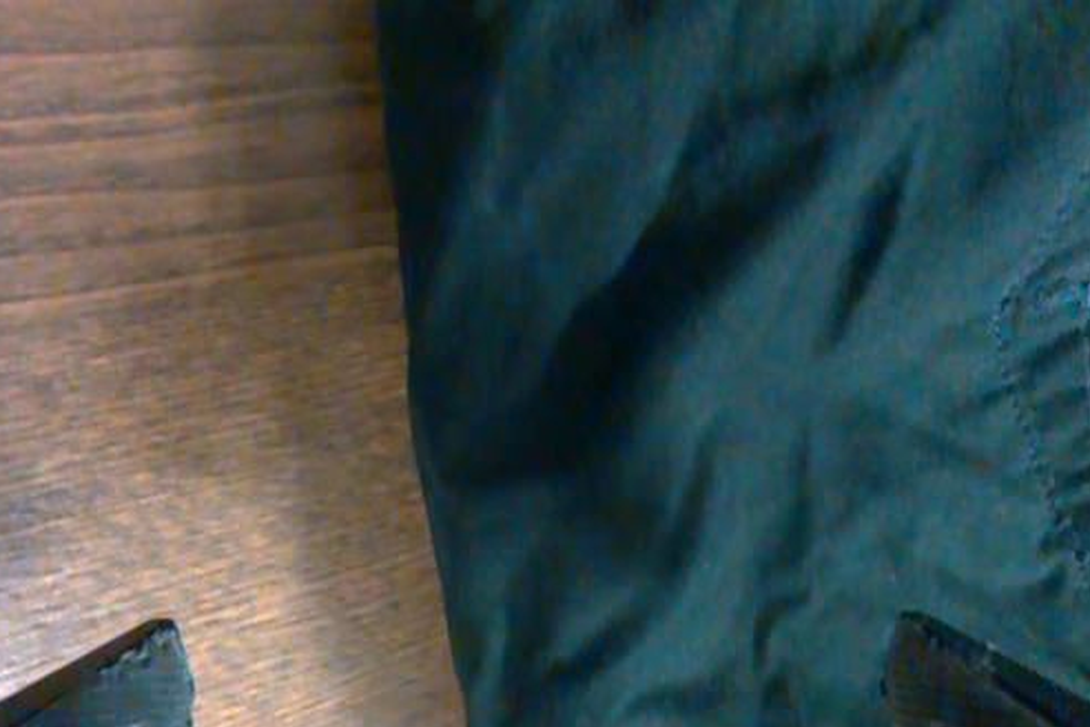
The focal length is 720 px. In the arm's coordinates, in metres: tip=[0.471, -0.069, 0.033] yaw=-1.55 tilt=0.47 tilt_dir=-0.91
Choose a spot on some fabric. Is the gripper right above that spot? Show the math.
Fabric: pixel (823, 244)
Spot straight below the gripper: (445, 533)
Error right in the image ≈ 0.082 m
Error up in the image ≈ 0.056 m
Image right, in the arm's axes = (cos(yaw), sin(yaw)) = (cos(-1.55), sin(-1.55)) = (0.021, -1.000)
Image up, in the arm's axes = (-sin(yaw), cos(yaw)) = (1.000, 0.021)
Move = error right × image right + error up × image up = 0.082 × (0.021, -1.000) + 0.056 × (1.000, 0.021) = (0.058, -0.081) m
Target = tip + move = (0.471, -0.069) + (0.058, -0.081) = (0.529, -0.150) m
Length of the move = √(0.058² + (-0.081)²) = 0.100 m
Lined up (within 0.02 m)? 0.100 ≥ 0.02, so no
